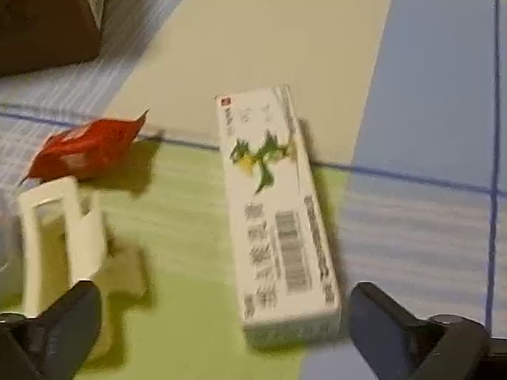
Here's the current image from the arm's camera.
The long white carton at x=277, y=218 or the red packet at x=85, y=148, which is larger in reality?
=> The long white carton.
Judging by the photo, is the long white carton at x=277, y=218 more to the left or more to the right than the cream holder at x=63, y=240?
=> Right.
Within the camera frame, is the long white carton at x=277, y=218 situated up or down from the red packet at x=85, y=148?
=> Down.
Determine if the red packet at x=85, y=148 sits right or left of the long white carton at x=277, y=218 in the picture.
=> Left.
